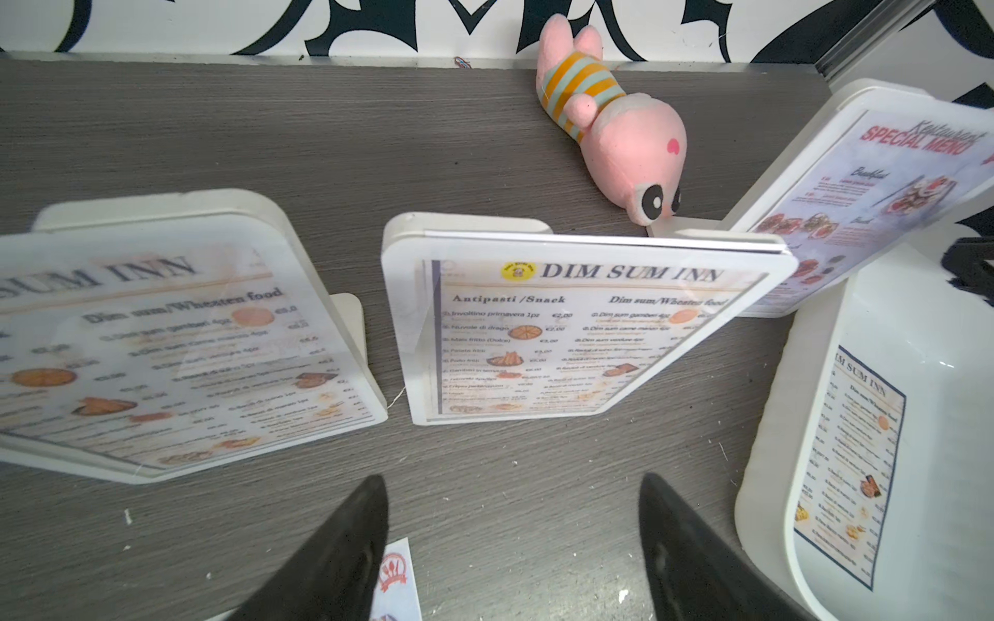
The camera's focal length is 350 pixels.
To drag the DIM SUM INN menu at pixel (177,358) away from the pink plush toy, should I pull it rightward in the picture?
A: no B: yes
A

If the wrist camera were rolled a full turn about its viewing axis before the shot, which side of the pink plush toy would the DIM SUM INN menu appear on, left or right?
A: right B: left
B

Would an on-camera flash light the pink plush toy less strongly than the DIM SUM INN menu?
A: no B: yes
B

